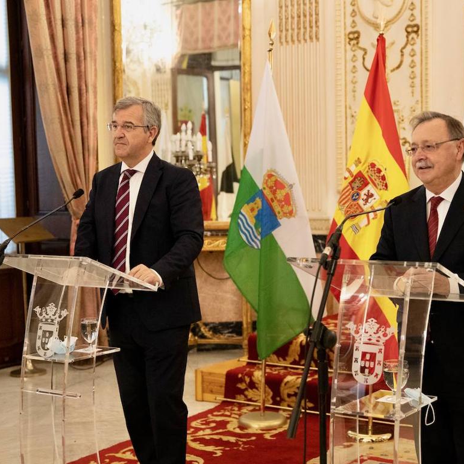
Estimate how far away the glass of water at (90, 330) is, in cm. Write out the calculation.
Opposite edges: (89, 317), (89, 345)
True size across the line of sight ≈ 9.4 cm
Apparent size = 345 - 317 = 28 px
Focal length ≈ 780 px
Depth = focal length · true size / apparent size = 780 · 9.4 / 28 = 261.9 cm
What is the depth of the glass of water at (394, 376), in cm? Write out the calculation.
Opposite edges: (394, 360), (394, 390)
True size across the line of sight ≈ 8.6 cm
Apparent size = 390 - 360 = 30 px
Depth = focal length · true size / apparent size = 780 · 8.6 / 30 = 223.6 cm
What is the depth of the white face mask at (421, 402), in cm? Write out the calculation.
Opposite edges: (406, 387), (433, 423)
True size across the line of sight ≈ 12.6 cm
Apparent size = √((433 - 406)² + (423 - 387)²) = 45 px
Depth = focal length · true size / apparent size = 780 · 12.6 / 45 = 218.4 cm
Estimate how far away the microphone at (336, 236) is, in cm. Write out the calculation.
Opposite edges: (388, 203), (327, 271)
True size across the line of sight ≈ 25.1 cm
Apparent size = √((388 - 327)² + (271 - 203)²) = 91 px
Depth = focal length · true size / apparent size = 780 · 25.1 / 91 = 215.1 cm
